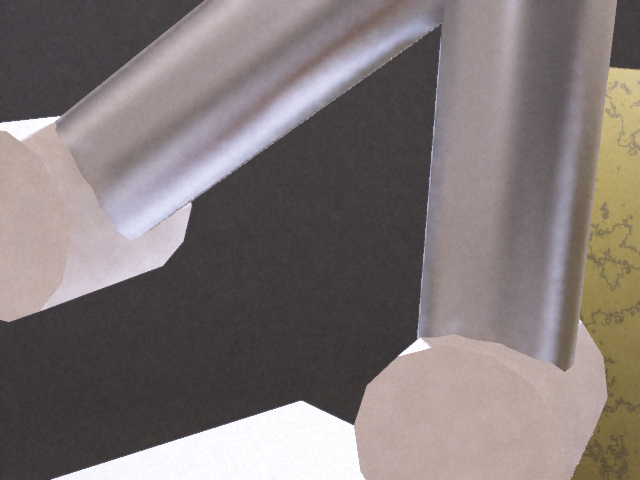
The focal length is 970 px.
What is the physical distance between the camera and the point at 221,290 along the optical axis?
3.104 metres

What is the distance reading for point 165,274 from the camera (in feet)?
9.905

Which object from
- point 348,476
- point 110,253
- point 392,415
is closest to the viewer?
point 392,415

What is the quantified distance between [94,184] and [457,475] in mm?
229

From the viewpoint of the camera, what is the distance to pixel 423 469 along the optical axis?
454 millimetres

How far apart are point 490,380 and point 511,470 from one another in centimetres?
4.2

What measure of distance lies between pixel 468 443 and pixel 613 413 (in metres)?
0.603

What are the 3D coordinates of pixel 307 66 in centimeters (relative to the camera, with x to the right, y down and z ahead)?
(-0.6, -8.1, 45.3)

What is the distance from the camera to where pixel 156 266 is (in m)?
0.582

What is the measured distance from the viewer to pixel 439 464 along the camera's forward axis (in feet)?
1.477

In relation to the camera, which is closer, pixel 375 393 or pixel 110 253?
pixel 375 393

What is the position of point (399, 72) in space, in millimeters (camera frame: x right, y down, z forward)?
(260, -547, 3164)

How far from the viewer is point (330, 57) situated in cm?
45.1

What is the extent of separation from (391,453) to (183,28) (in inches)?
9.00

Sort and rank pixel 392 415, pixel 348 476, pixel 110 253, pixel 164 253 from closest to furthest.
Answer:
pixel 392 415
pixel 110 253
pixel 164 253
pixel 348 476

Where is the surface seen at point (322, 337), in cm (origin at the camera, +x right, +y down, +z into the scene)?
(0.8, 33.1, 328.7)

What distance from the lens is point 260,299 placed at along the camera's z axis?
124.59 inches

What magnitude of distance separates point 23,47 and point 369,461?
2.478 metres

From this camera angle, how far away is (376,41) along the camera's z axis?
44.8 cm

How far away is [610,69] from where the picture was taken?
948mm

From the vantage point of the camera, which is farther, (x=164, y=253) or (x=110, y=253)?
(x=164, y=253)

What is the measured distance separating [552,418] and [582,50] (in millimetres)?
160

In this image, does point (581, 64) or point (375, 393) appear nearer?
point (581, 64)
